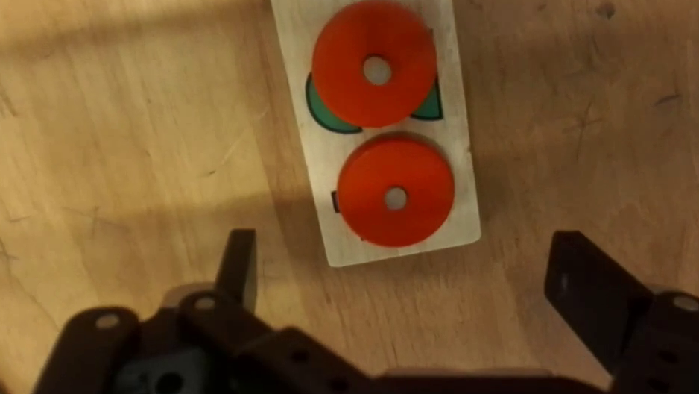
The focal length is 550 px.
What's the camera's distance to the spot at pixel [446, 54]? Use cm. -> About 17.9 centimetres
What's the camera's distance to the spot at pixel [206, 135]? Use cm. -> About 18.6 centimetres
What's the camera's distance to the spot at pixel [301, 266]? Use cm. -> About 20.4 centimetres
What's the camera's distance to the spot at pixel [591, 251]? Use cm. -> About 14.6 centimetres
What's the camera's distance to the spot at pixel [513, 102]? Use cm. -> About 18.8 centimetres
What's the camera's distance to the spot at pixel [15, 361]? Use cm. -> About 21.2 centimetres
